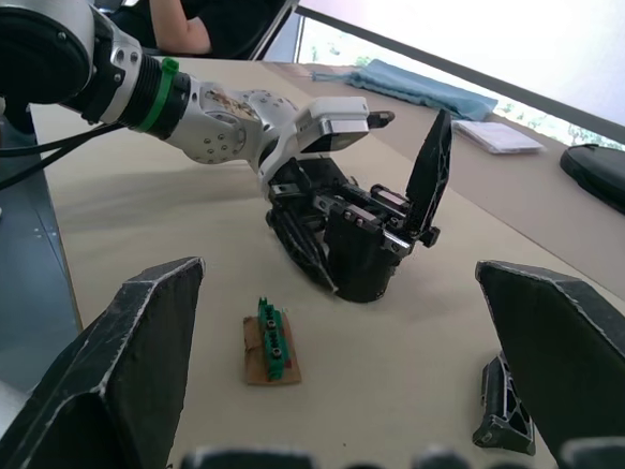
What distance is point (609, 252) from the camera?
1.364 feet

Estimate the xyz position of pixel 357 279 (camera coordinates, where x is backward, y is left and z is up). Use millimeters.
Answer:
(-277, -30, -30)

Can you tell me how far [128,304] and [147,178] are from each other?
0.33m

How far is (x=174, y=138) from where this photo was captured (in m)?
0.33

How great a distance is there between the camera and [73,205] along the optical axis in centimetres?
32.3

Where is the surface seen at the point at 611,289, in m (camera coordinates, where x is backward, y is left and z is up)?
(-0.358, -0.258, -0.047)

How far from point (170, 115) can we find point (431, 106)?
572 mm

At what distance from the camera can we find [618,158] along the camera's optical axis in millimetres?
621

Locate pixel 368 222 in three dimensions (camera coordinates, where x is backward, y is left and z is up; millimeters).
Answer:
(-254, -34, 7)

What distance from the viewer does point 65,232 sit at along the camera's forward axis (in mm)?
296

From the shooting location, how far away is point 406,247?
249 millimetres

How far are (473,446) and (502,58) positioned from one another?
3.195 feet

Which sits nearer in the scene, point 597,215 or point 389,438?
point 389,438

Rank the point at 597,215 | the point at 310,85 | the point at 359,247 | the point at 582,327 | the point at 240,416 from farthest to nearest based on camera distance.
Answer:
1. the point at 310,85
2. the point at 597,215
3. the point at 359,247
4. the point at 240,416
5. the point at 582,327

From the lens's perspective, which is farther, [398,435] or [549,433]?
[398,435]

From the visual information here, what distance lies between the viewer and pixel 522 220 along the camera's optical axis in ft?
1.46

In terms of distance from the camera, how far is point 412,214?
255mm

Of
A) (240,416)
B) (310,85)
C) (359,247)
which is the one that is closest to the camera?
(240,416)

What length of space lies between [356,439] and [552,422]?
14.2cm

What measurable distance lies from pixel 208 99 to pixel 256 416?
23.2 cm

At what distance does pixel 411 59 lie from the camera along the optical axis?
1.14 metres

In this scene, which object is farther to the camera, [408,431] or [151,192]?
[151,192]
